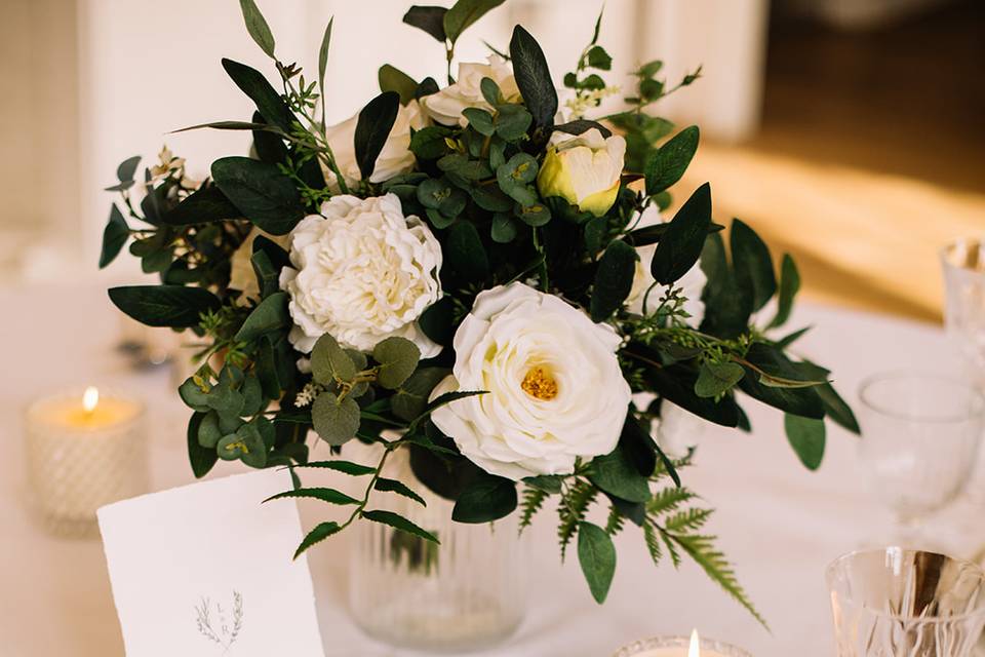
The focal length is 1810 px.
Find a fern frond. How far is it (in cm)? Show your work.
Location: (715, 568)
Edges: (668, 533), (767, 628)
Size in pixels = sqrt((767 - 668)^2 + (628 - 533)^2) = 137 px
Actual size: about 8.7 cm
Distance = focal length * actual size / size in pixels = 1810 * 8.7 / 137 = 114.9 cm
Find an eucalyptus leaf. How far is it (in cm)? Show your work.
Location: (164, 304)
Edges: (110, 300), (218, 307)
Size in pixels = sqrt((218 - 110)^2 + (307 - 300)^2) = 108 px
Actual size: about 6.5 cm
Distance = focal length * actual size / size in pixels = 1810 * 6.5 / 108 = 108.9 cm
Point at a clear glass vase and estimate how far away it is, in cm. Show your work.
Location: (435, 575)
Edges: (355, 538), (523, 614)
Size in pixels = sqrt((523 - 355)^2 + (614 - 538)^2) = 184 px
Actual size: about 12.0 cm
Distance = focal length * actual size / size in pixels = 1810 * 12.0 / 184 = 118.0 cm
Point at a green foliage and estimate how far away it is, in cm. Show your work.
Location: (375, 129)
Edges: (360, 172), (388, 91)
Size in pixels = sqrt((388 - 360)^2 + (172 - 91)^2) = 86 px
Actual size: about 5.0 cm
Distance = focal length * actual size / size in pixels = 1810 * 5.0 / 86 = 105.2 cm
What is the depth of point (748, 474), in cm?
144.3
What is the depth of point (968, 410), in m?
1.32
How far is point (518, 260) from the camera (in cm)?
107.4
